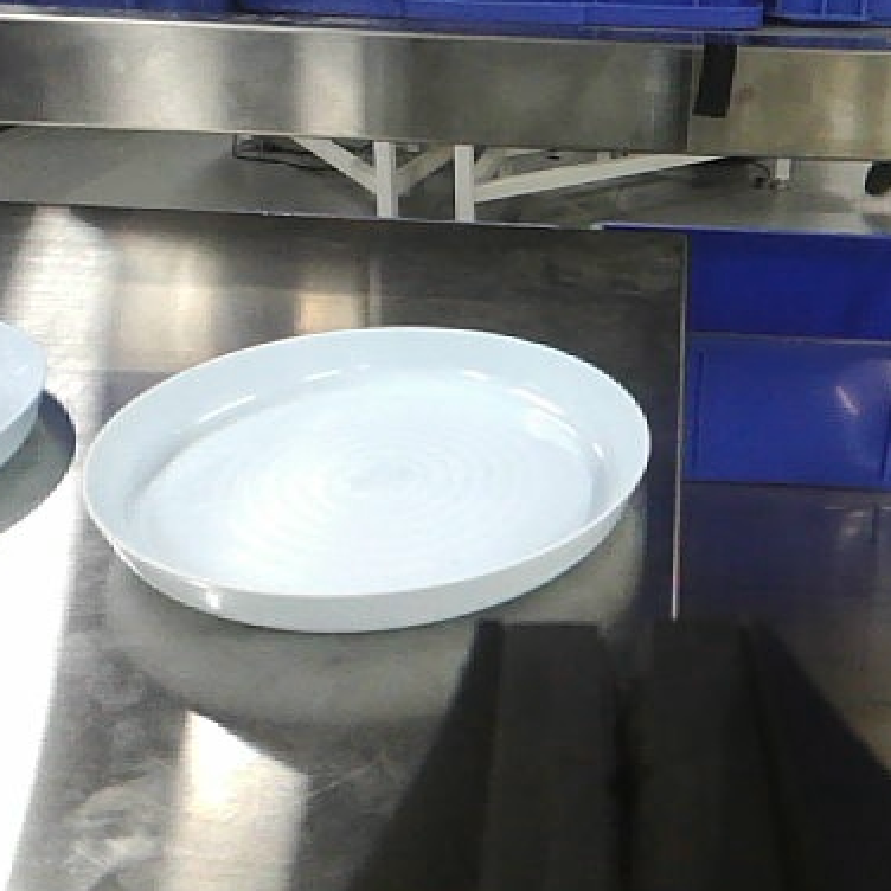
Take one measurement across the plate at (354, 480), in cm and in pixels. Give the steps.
Real size ≈ 17.4 cm
Endpoints: (86, 501), (646, 458)
Size in the image = sqrt((646 - 86)^2 + (501 - 458)^2) = 562 px
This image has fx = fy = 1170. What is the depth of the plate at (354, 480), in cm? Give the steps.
Distance from the camera = focal length * real size / size in the image = 1170 * 17.4 / 562 = 36.2 cm
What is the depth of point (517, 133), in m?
0.630
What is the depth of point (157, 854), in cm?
25.9
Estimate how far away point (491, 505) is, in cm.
38.9
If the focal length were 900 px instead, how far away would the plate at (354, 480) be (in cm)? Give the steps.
Distance from the camera = focal length * real size / size in the image = 900 * 17.4 / 562 = 27.9 cm
